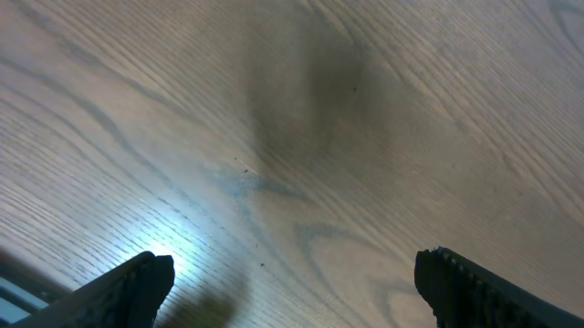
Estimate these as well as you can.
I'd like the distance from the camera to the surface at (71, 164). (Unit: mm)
~280 mm
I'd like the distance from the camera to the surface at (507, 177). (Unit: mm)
~371 mm
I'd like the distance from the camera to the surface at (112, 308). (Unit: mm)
~69 mm
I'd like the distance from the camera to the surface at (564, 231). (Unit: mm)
~379 mm
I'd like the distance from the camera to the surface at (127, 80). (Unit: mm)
~295 mm
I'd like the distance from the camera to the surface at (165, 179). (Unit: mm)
~295 mm
